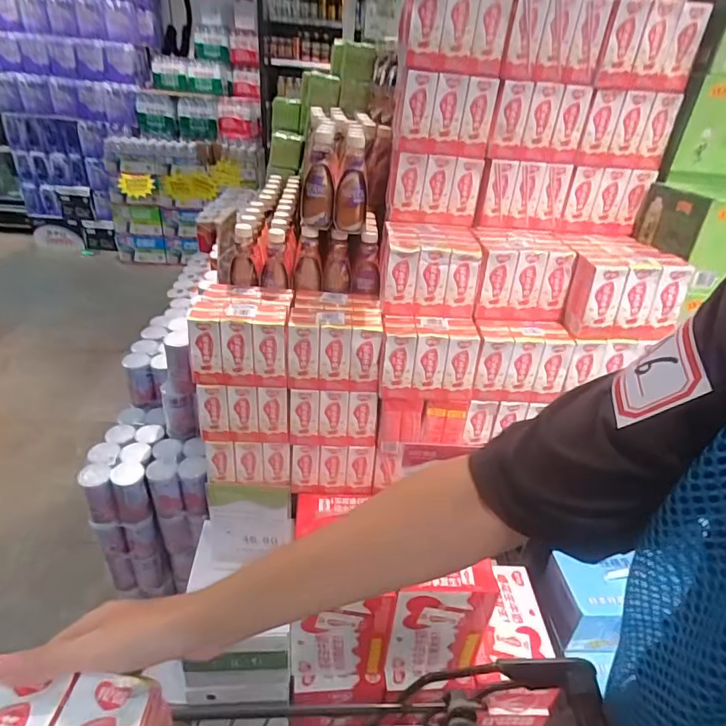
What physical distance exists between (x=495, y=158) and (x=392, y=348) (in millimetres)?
419

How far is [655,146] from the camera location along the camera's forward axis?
0.917 meters

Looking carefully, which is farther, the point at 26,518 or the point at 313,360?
the point at 26,518

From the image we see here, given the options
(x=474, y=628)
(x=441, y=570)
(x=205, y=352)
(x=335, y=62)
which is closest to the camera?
(x=441, y=570)

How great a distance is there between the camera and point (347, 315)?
0.884 meters

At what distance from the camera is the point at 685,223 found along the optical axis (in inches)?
33.50

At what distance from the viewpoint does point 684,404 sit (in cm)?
24.8

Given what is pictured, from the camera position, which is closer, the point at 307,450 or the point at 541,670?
the point at 541,670

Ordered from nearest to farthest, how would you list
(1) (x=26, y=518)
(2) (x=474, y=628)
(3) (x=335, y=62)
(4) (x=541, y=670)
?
(4) (x=541, y=670)
(2) (x=474, y=628)
(3) (x=335, y=62)
(1) (x=26, y=518)

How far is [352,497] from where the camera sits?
3.367 feet

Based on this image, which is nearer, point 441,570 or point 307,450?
point 441,570

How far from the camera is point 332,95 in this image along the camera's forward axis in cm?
128.5

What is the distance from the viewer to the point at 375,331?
853 mm

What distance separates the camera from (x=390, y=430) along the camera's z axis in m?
0.948

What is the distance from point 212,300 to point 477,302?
49.5cm

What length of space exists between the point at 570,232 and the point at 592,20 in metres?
0.356

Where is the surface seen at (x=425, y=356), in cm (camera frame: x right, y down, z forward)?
(11.1, -1.2, 86.1)

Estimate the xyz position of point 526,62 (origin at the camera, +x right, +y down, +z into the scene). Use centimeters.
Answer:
(27.8, -51.0, 82.1)

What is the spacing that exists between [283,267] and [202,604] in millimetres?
704

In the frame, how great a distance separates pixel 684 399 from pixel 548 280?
682 mm

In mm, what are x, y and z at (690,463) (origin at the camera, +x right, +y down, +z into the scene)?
(176, 54, 259)

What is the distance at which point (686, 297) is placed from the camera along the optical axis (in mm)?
834

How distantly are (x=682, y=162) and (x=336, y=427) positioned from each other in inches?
32.35
